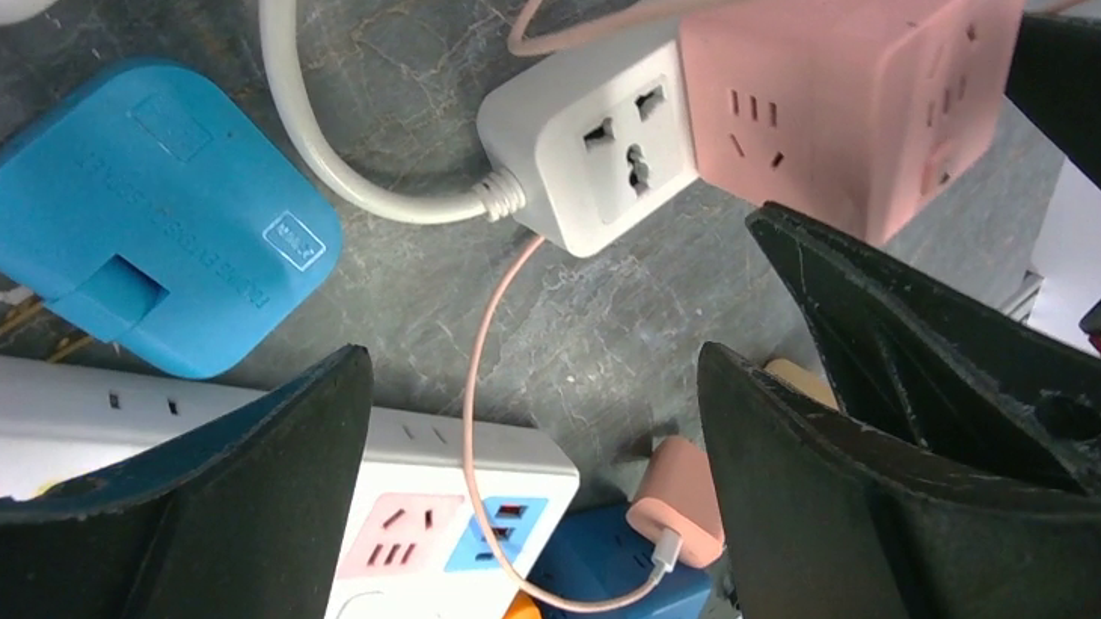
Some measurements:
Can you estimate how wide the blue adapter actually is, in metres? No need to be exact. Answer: 0.07 metres
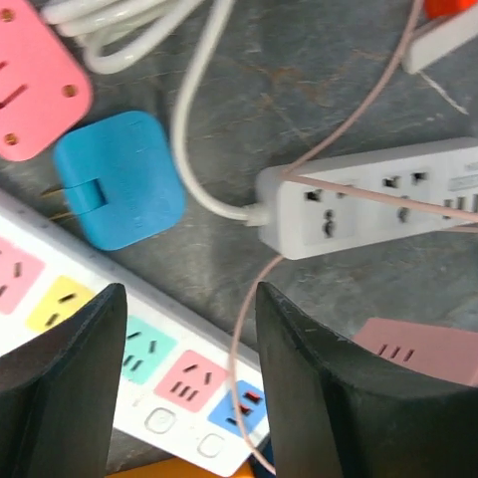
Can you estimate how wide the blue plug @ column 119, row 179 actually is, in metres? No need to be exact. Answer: 0.06 metres
